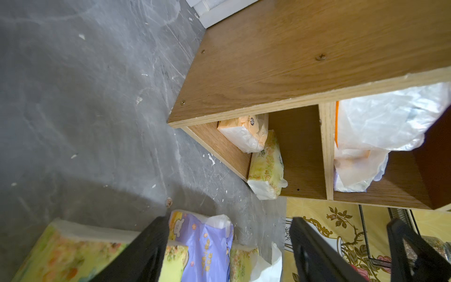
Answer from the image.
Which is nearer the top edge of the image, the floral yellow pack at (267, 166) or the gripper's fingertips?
The floral yellow pack at (267, 166)
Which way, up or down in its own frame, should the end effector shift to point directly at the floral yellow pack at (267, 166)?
Down
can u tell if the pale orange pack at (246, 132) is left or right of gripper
Right
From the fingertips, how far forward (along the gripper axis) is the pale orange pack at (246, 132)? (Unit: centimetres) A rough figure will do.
16 centimeters
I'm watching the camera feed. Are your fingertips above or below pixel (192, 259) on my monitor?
Above
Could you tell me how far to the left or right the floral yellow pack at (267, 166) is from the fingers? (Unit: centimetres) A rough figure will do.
8 centimeters to the right
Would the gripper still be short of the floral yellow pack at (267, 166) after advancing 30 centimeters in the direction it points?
No
